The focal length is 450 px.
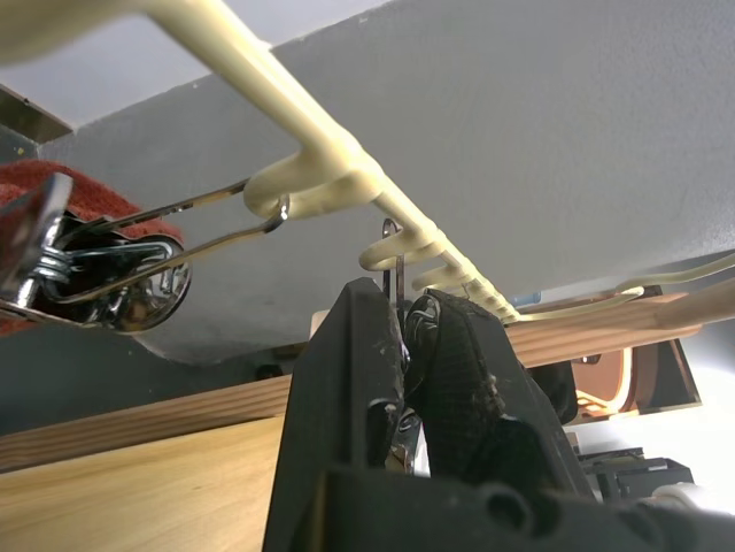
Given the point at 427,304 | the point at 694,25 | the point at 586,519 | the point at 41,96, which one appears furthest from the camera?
the point at 41,96

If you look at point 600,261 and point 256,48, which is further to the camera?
point 600,261

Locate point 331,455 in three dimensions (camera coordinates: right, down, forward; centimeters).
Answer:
(-0.5, 2.4, 6.2)

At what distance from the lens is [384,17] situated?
60.2cm

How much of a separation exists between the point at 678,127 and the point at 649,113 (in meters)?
0.035

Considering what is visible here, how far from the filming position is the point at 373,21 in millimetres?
608

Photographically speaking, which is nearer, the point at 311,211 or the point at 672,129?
the point at 311,211

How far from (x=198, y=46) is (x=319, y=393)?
0.168ft

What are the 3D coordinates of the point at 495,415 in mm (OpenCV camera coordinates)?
(18, 19, 63)

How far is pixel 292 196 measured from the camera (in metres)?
0.089

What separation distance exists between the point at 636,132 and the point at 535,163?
0.116 m

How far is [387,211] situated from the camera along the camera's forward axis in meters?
0.098

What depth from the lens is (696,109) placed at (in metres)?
0.501

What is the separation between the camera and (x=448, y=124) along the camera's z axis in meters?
0.584

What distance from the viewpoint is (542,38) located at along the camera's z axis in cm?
53.8

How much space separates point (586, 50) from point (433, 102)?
0.611ft

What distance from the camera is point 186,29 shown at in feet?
0.191

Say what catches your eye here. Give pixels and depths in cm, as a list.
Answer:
- clip (424, 329): 8.6 cm
